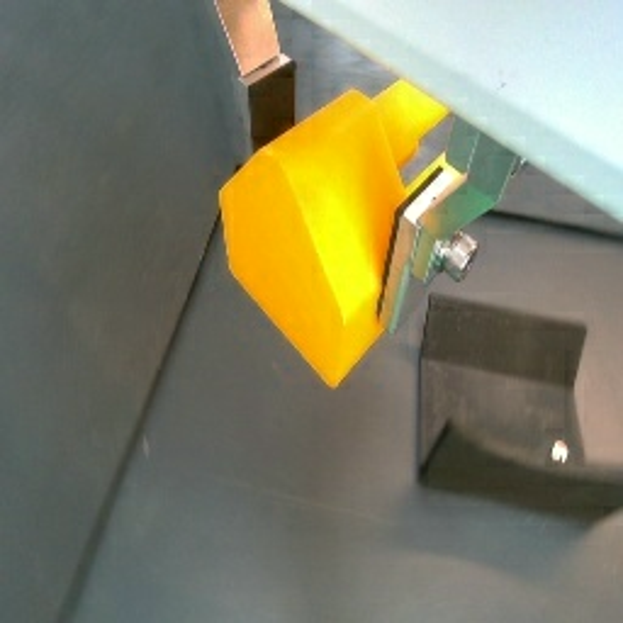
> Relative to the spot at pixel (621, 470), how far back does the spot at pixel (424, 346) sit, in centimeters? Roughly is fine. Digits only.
9
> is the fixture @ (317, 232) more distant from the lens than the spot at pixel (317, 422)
no
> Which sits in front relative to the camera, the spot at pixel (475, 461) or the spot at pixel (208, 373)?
spot at pixel (475, 461)
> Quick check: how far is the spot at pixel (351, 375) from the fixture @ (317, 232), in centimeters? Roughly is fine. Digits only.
20
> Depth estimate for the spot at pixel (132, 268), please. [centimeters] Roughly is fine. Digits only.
30
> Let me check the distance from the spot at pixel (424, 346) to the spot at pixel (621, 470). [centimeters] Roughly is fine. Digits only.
13
